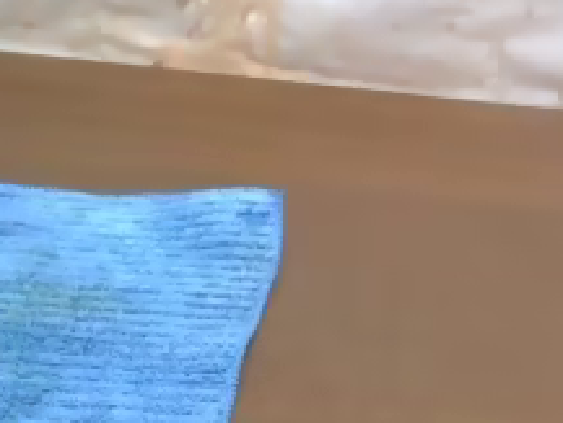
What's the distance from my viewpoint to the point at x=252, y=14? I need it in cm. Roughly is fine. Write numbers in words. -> sixty-one centimetres
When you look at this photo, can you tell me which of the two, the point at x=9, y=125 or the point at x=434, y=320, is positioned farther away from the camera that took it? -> the point at x=9, y=125
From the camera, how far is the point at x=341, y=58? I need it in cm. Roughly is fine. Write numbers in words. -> sixty-one centimetres
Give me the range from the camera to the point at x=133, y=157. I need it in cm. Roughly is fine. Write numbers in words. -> fifty-two centimetres
